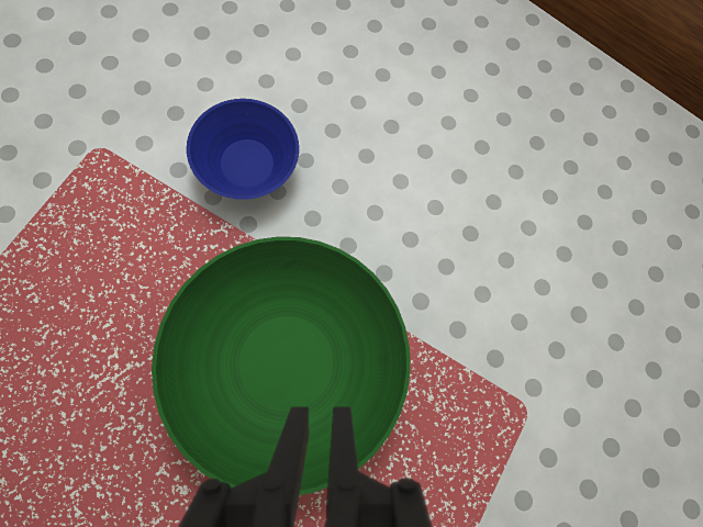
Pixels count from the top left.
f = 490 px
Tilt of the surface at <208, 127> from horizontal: 56°
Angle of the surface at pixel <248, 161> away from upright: 90°
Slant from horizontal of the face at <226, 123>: 54°
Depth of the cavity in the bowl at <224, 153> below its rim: 30 millimeters
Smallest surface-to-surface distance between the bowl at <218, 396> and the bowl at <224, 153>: 47 millimeters
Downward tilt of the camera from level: 74°
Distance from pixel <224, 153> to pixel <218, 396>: 217 millimeters
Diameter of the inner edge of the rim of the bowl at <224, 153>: 90 millimeters
